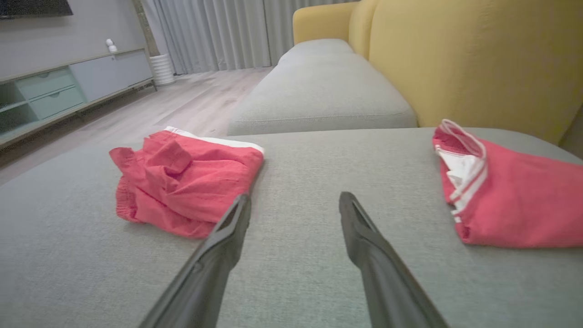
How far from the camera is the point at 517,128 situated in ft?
1.643

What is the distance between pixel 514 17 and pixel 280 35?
355.1 centimetres

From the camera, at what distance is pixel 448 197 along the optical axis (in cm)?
24.0

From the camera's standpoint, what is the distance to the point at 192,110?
196.2cm

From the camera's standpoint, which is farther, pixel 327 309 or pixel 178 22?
pixel 178 22

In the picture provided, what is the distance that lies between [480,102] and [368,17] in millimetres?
1242

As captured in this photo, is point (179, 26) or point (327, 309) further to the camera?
point (179, 26)

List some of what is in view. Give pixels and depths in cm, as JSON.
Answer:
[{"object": "grey wall", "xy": [55, 36], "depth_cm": 192.8}, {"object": "low cabinet", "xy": [68, 86], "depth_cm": 179.3}]

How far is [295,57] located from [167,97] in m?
1.779

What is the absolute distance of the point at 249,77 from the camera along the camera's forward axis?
2981 mm

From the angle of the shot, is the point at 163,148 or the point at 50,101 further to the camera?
the point at 50,101

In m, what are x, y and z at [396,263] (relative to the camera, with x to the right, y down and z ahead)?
(0.032, 0.025, 0.069)

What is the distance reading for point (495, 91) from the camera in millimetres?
466

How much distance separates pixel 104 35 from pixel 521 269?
3.676 metres

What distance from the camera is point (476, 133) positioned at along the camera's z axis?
0.405 metres

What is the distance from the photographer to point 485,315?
15.6cm

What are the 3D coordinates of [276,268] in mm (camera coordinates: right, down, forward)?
(-13, 76, 198)

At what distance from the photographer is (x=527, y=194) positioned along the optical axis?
0.205 m
